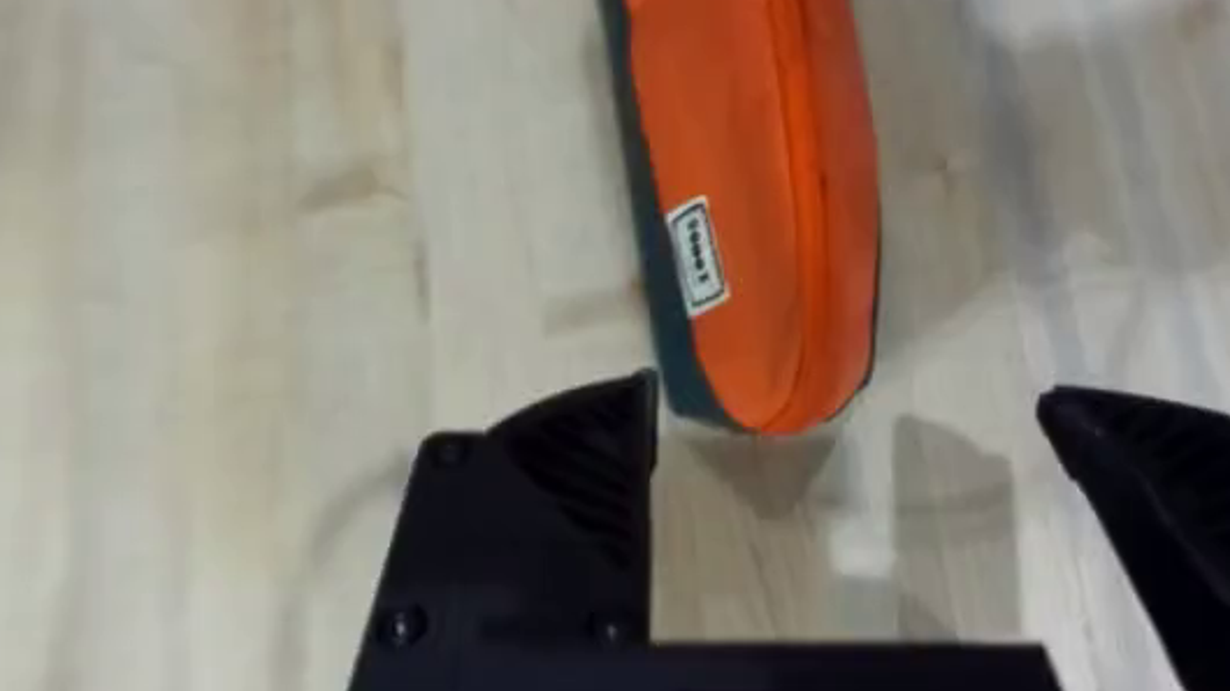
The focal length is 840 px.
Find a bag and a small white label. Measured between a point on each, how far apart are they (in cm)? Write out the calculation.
Bag: at (743, 100), depth ≈ 26.0 cm
Small white label: at (702, 274), depth ≈ 28.1 cm
Difference across the image ≈ 5.3 cm
Depth difference = 28.1 - 26.0 = 2.1 cm
Total distance = sqrt(difference across the image^2 + depth difference^2) = sqrt(5.3^2 + 2.1^2) = 5.7 cm
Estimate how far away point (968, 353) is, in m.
0.33
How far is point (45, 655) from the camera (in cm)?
30.8
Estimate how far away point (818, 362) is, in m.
0.26
